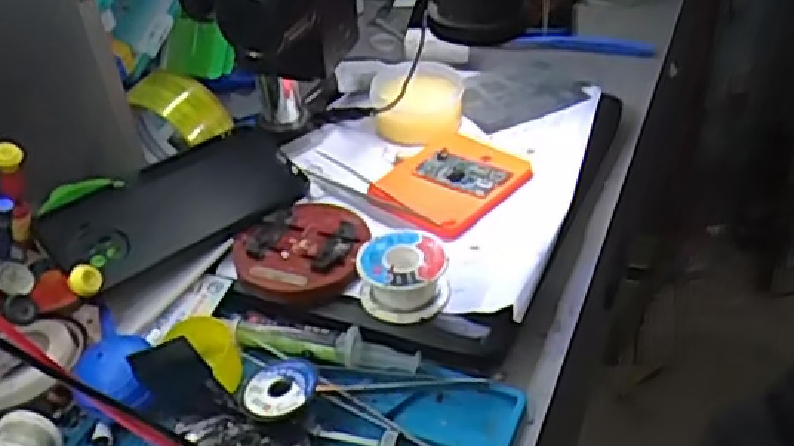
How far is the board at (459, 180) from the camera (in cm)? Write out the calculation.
Edge pixels: (367, 193), (532, 170)
Actual span across the view ≈ 12.2 cm
Apparent span = √((532 - 367)² + (193 - 170)²) = 167 px
Focal length ≈ 850 px
Depth = focal length · actual span / apparent span = 850 · 12.2 / 167 = 62.1 cm
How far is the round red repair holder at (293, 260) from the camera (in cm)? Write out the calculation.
Edge pixels: (236, 238), (371, 238)
Actual span across the view ≈ 8.8 cm
Apparent span = 371 - 236 = 135 px
Depth = focal length · actual span / apparent span = 850 · 8.8 / 135 = 55.4 cm
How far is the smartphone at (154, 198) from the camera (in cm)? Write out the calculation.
Edge pixels: (54, 261), (285, 156)
Actual span across the view ≈ 17.3 cm
Apparent span = √((285 - 54)² + (261 - 156)²) = 254 px
Depth = focal length · actual span / apparent span = 850 · 17.3 / 254 = 57.9 cm
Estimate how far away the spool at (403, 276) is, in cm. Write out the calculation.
Edge pixels: (403, 229), (403, 324)
Actual span across the view ≈ 6.0 cm
Apparent span = 324 - 229 = 95 px
Depth = focal length · actual span / apparent span = 850 · 6.0 / 95 = 53.7 cm
